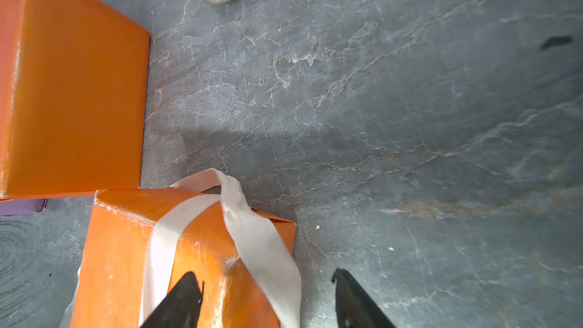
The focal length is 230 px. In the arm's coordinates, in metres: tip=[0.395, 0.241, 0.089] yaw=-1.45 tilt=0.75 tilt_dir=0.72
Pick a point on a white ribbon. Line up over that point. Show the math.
White ribbon: at (264, 255)
Where the gripper would land: (318, 241)
Offset right in the picture ≈ -0.011 m
Offset up in the picture ≈ 0.003 m
Picture right, in the arm's axes = (cos(yaw), sin(yaw)) = (cos(-1.45), sin(-1.45)) = (0.121, -0.993)
Picture up, in the arm's axes = (-sin(yaw), cos(yaw)) = (0.993, 0.121)
Move = offset right * picture right + offset up * picture up = -0.011 * (0.121, -0.993) + 0.003 * (0.993, 0.121) = (0.002, 0.011) m
New position = tip + move = (0.395, 0.241) + (0.002, 0.011) = (0.397, 0.252) m
Distance to move = sqrt(0.002^2 + 0.011^2) = 0.011 m
Lined up before moving (within 0.02 m)? 0.011 < 0.02, so yes
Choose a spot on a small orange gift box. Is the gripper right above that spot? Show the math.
Small orange gift box: at (52, 116)
Where the gripper would land: (318, 241)
Offset right in the picture ≈ -0.197 m
Offset up in the picture ≈ 0.087 m
Picture right, in the arm's axes = (cos(yaw), sin(yaw)) = (cos(-1.45), sin(-1.45)) = (0.121, -0.993)
Picture up, in the arm's axes = (-sin(yaw), cos(yaw)) = (0.993, 0.121)
Move = offset right * picture right + offset up * picture up = -0.197 * (0.121, -0.993) + 0.087 * (0.993, 0.121) = (0.063, 0.206) m
New position = tip + move = (0.395, 0.241) + (0.063, 0.206) = (0.458, 0.447) m
Distance to move = sqrt(0.063^2 + 0.206^2) = 0.215 m
Lined up (within 0.02 m)? 0.215 >= 0.02, so no
